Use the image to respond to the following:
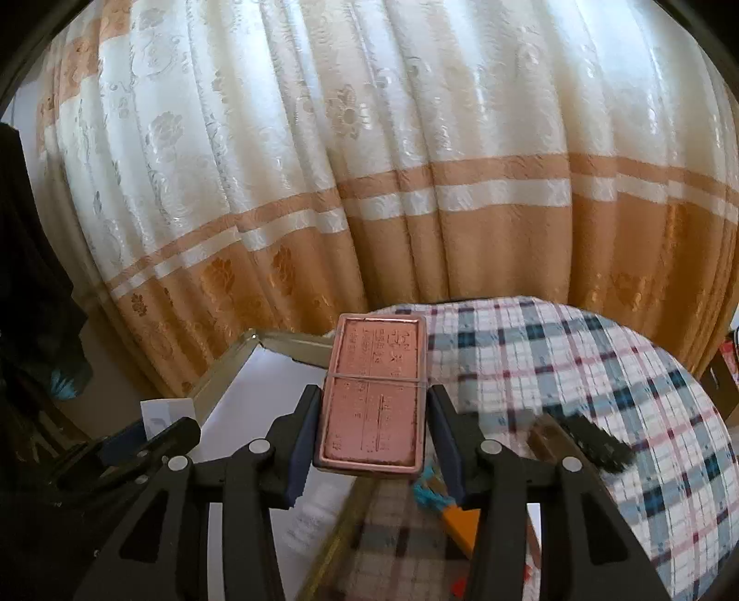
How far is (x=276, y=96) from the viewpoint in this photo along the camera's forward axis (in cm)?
34.0

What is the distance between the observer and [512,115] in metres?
0.248

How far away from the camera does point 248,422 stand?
0.259 m

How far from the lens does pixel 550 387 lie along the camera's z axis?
0.228 m

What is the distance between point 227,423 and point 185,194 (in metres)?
0.444

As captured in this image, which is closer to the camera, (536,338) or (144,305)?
(536,338)

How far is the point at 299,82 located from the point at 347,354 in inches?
14.63

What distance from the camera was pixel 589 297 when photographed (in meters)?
0.364

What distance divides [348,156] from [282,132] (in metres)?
0.162

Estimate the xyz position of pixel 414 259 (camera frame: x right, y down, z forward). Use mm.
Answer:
(62, -87, 410)

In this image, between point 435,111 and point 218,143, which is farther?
point 218,143

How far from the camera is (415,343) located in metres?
0.123

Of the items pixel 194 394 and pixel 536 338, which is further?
pixel 536 338

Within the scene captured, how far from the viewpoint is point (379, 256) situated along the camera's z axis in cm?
42.7

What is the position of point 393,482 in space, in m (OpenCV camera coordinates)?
(0.017, 0.131, 0.201)

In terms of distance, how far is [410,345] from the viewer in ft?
0.405

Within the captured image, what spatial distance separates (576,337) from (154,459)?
37.4 cm

